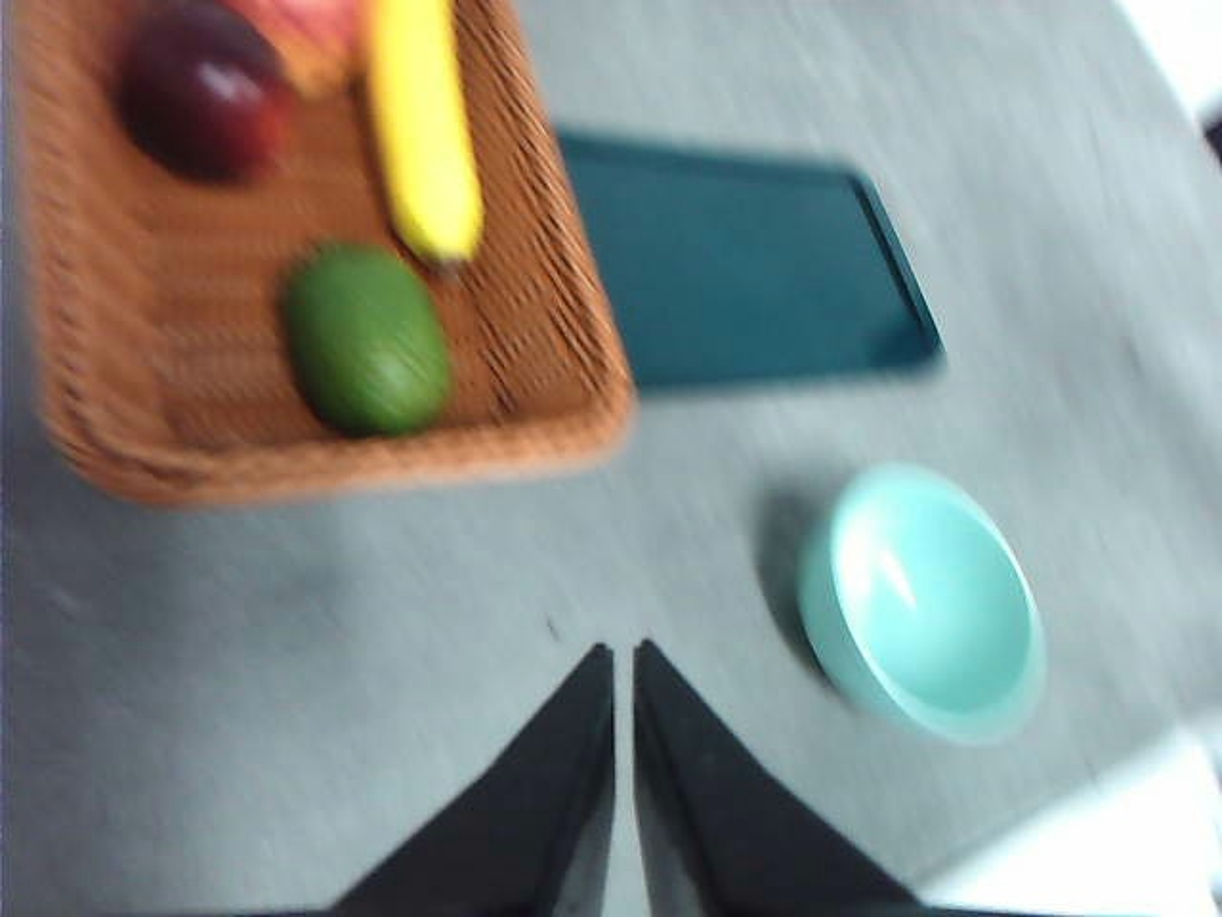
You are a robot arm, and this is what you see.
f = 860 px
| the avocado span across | 55 mm |
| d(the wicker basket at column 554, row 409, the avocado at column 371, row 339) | 86 mm |
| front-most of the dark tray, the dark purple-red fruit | the dark purple-red fruit |
